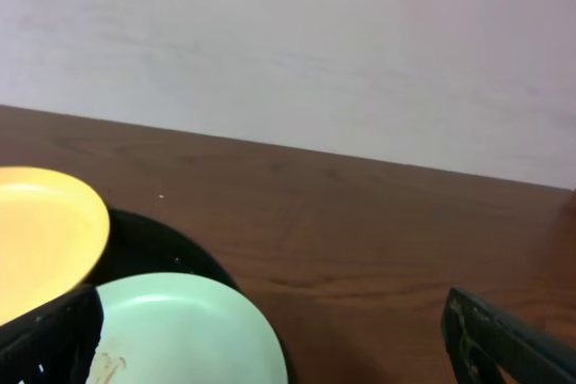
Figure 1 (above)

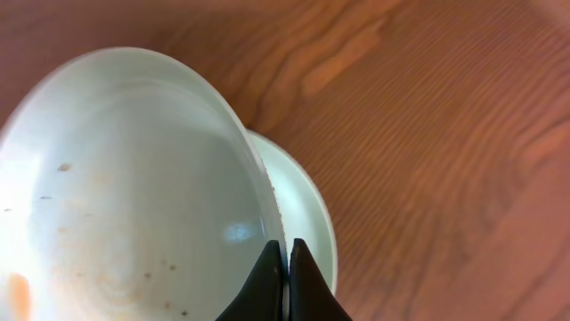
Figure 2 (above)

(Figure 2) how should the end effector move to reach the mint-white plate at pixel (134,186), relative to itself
69 mm left / 4 mm up / 44 mm forward.
